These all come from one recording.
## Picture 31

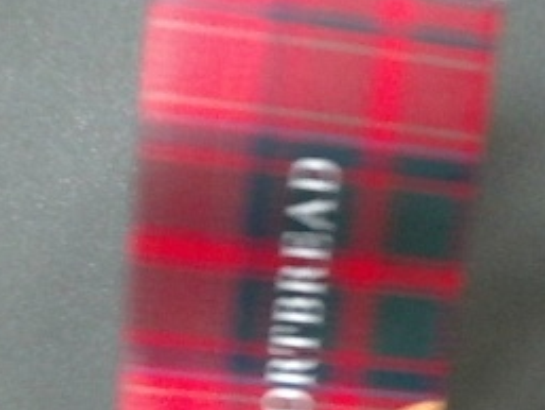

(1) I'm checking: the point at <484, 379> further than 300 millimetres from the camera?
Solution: no
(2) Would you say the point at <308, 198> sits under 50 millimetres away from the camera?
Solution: no
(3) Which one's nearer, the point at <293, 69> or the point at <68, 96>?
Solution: the point at <293, 69>
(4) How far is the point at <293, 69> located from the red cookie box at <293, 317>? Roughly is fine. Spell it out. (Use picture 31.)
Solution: thirty millimetres
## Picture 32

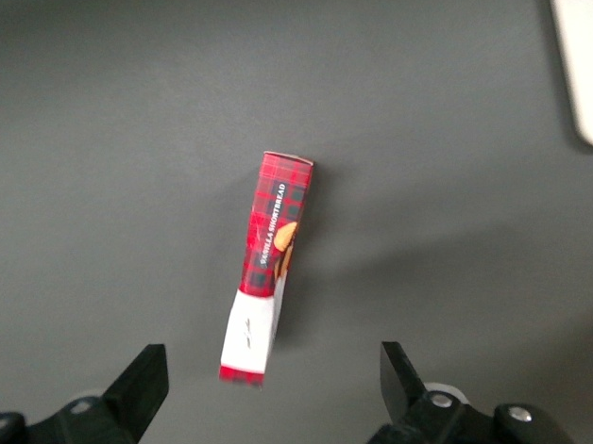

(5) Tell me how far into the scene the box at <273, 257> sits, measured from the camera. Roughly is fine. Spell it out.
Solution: three hundred seven millimetres
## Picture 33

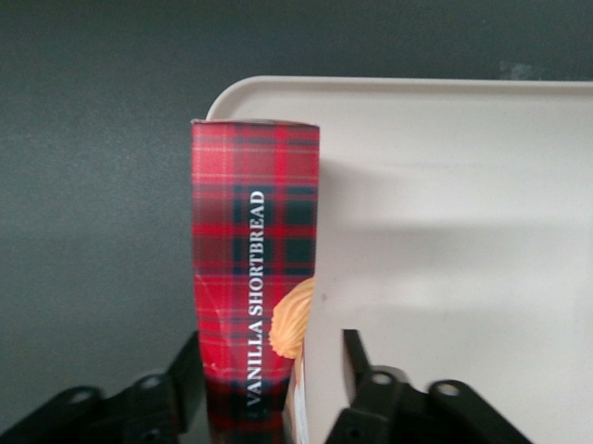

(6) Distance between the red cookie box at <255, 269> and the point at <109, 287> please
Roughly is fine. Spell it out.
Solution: one hundred forty-four millimetres
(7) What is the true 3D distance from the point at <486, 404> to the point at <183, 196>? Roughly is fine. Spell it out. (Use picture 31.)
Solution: one hundred nineteen millimetres
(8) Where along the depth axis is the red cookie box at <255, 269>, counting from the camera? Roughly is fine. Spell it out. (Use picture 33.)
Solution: one hundred eleven millimetres
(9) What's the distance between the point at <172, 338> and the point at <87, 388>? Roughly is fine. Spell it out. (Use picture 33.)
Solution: one hundred twelve millimetres
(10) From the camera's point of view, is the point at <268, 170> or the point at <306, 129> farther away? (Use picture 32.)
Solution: the point at <306, 129>
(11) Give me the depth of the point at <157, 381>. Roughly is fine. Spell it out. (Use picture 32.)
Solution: one hundred thirty-eight millimetres
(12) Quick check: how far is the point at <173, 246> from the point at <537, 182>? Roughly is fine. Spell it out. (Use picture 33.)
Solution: two hundred twenty-eight millimetres
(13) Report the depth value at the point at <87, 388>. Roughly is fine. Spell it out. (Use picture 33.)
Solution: one hundred nine millimetres
